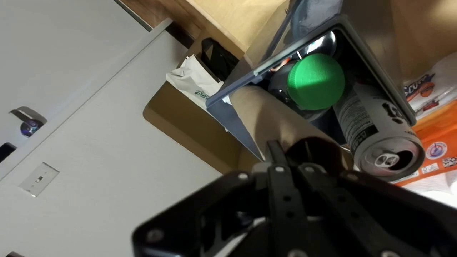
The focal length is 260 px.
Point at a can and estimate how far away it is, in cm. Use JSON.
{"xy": [384, 144], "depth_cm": 21.6}
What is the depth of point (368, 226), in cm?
8.1
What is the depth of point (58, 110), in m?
1.206
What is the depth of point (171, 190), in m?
1.203
